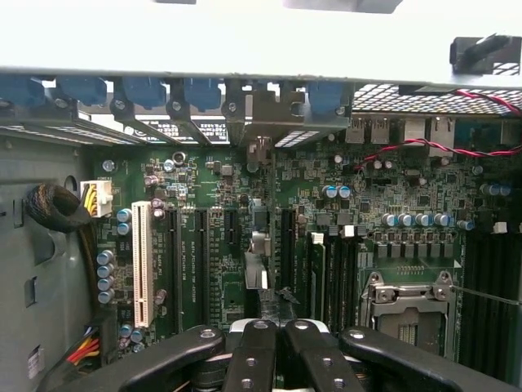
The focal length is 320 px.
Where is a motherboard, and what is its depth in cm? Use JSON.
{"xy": [343, 229], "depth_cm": 22.1}
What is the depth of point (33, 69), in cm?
7.6
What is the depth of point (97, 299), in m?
0.224
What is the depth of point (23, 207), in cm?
16.1
